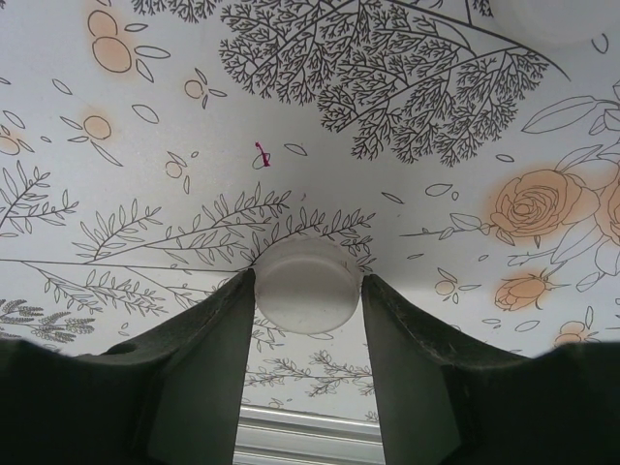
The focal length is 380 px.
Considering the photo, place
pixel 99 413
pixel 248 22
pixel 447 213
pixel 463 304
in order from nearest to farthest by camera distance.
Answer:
pixel 99 413, pixel 248 22, pixel 447 213, pixel 463 304

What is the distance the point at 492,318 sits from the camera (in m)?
0.158

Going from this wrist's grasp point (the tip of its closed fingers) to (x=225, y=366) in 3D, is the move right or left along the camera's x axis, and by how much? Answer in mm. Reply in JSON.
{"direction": "left", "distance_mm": 21}

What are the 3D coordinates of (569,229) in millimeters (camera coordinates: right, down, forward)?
(91, -1, 133)

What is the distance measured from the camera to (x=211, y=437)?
0.284 ft

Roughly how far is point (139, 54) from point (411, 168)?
8.9cm

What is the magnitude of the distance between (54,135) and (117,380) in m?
0.110

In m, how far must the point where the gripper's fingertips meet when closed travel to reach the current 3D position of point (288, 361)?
0.052

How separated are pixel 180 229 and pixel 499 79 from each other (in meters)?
0.116

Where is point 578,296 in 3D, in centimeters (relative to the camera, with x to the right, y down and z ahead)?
(10.6, 2.6, 14.9)

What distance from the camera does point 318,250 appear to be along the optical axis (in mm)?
137

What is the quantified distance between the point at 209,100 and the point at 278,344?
0.108 m

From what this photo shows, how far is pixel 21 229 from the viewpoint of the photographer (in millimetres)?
145

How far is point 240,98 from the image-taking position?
0.376ft

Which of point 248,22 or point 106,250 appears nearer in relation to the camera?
point 248,22

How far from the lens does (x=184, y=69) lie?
111mm

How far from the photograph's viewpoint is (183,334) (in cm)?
8.4

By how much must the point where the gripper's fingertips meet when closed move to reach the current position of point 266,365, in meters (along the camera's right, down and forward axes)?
(-0.020, 0.045, 0.032)

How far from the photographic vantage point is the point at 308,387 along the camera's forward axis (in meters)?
0.188

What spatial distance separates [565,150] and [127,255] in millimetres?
159

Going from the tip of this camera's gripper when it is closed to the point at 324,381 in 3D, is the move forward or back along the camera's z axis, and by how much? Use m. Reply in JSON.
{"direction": "forward", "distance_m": 0.035}

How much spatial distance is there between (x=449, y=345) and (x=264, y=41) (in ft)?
0.300

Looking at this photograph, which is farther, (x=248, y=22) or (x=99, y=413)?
(x=248, y=22)

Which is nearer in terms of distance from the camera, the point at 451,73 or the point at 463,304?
the point at 451,73

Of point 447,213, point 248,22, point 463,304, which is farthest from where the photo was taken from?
point 463,304

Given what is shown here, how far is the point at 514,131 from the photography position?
116 millimetres

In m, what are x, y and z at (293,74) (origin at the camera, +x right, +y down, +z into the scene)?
(-0.005, -0.046, 0.110)
